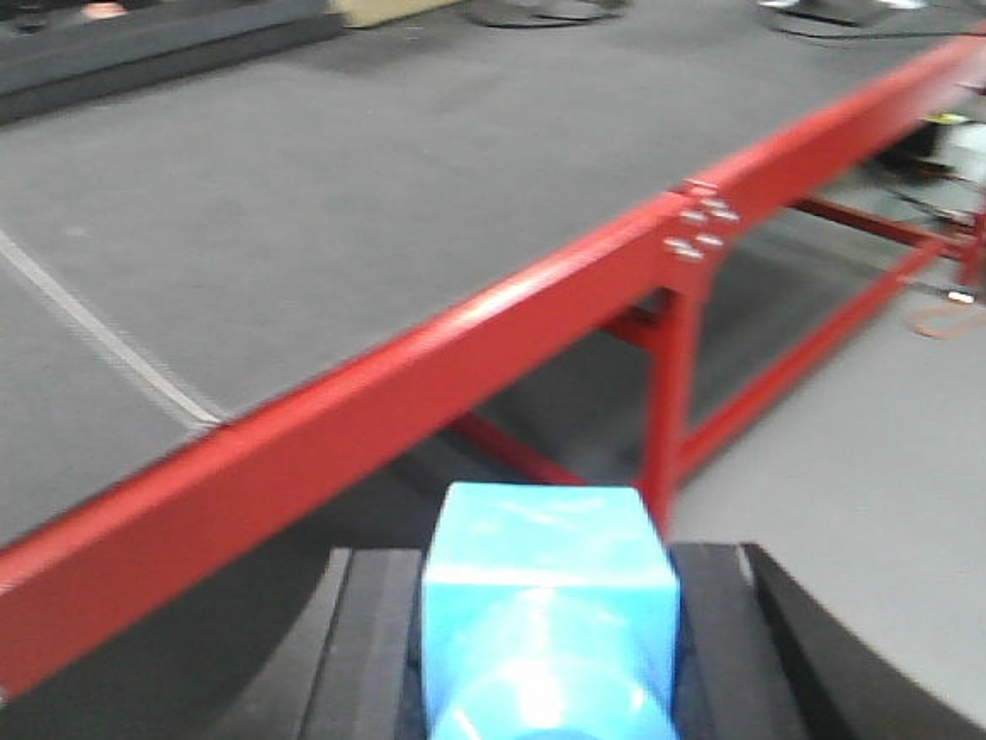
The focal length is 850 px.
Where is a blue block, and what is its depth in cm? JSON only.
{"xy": [548, 582], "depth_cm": 10.2}
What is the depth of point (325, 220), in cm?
96.1
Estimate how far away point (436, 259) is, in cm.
87.8
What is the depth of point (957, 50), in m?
1.427
